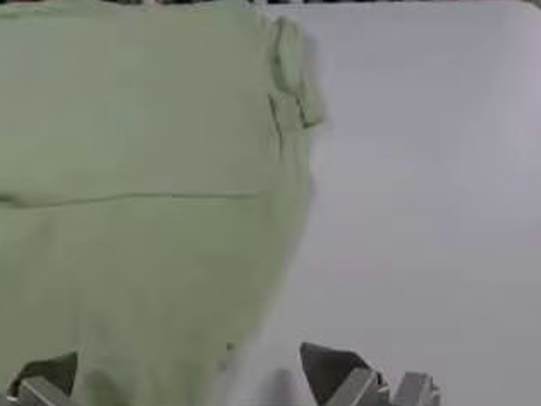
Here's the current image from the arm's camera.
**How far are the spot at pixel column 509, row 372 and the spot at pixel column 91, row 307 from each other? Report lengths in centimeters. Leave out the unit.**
18.7

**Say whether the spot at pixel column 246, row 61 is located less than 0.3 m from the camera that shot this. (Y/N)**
N.

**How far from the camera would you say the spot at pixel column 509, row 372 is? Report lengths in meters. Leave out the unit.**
0.256

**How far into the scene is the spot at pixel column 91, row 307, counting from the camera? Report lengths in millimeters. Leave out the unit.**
264

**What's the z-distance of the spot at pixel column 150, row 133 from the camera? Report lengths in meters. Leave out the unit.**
0.405

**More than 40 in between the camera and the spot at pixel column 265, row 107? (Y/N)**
N.

